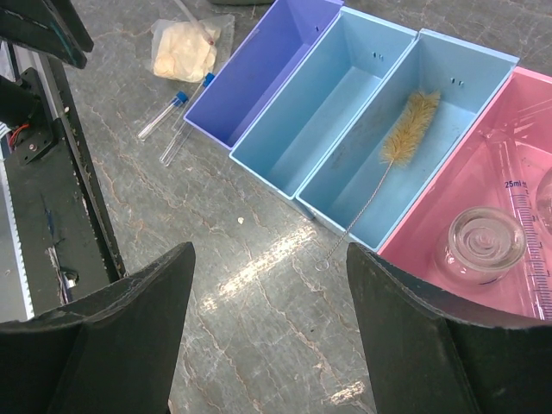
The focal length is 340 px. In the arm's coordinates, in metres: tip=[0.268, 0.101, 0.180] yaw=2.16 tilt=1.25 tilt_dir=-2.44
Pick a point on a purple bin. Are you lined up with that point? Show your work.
Purple bin: pixel (251, 86)
Going straight down, the gripper lands at: (334, 294)
Offset right in the image ~ -0.069 m
Offset up in the image ~ 0.221 m
Image right, in the arm's axes = (cos(yaw), sin(yaw)) = (cos(2.16), sin(2.16)) = (-0.556, 0.831)
Image up, in the arm's axes = (-sin(yaw), cos(yaw)) = (-0.831, -0.556)
Move = offset right * image right + offset up * image up = -0.069 * (-0.556, 0.831) + 0.221 * (-0.831, -0.556) = (-0.145, -0.180) m
New position = tip + move = (0.268, 0.101) + (-0.145, -0.180) = (0.123, -0.079) m
Length of the move = sqrt((-0.145)**2 + (-0.180)**2) = 0.231 m
Lined up (within 0.02 m)? 0.231 >= 0.02, so no
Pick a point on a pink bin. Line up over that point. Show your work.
Pink bin: pixel (482, 172)
Going straight down, the gripper lands at: (334, 294)
Offset right in the image ~ 0.134 m
Offset up in the image ~ 0.093 m
Image right, in the arm's axes = (cos(yaw), sin(yaw)) = (cos(2.16), sin(2.16)) = (-0.556, 0.831)
Image up, in the arm's axes = (-sin(yaw), cos(yaw)) = (-0.831, -0.556)
Move = offset right * image right + offset up * image up = 0.134 * (-0.556, 0.831) + 0.093 * (-0.831, -0.556) = (-0.152, 0.060) m
New position = tip + move = (0.268, 0.101) + (-0.152, 0.060) = (0.116, 0.161) m
Length of the move = sqrt((-0.152)**2 + 0.060**2) = 0.163 m
Lined up already (within 0.02 m)? 0.163 >= 0.02, so no
